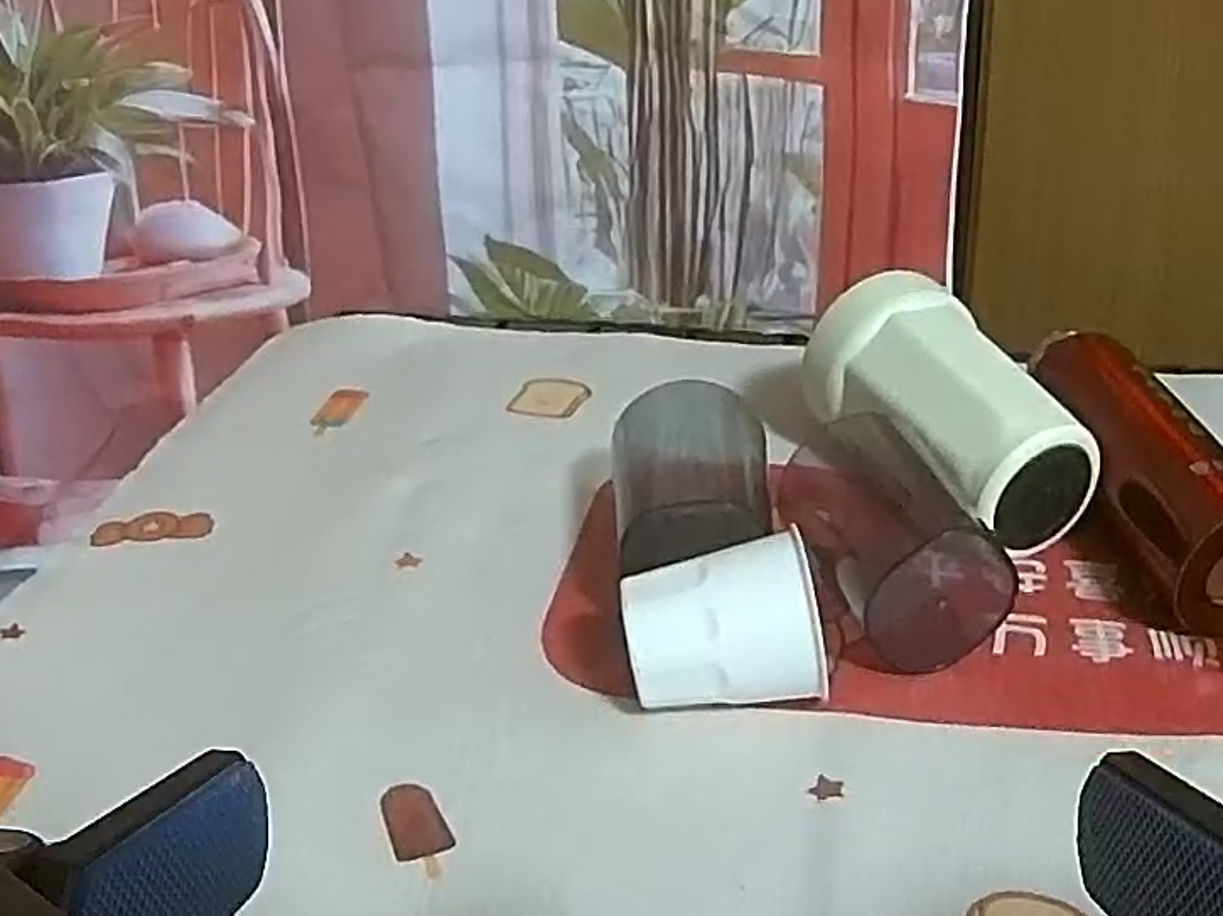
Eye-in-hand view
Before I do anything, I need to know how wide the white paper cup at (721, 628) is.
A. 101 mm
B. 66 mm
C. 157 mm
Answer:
B. 66 mm
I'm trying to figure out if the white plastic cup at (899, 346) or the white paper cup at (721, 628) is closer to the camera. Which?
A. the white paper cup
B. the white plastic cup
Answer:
A. the white paper cup
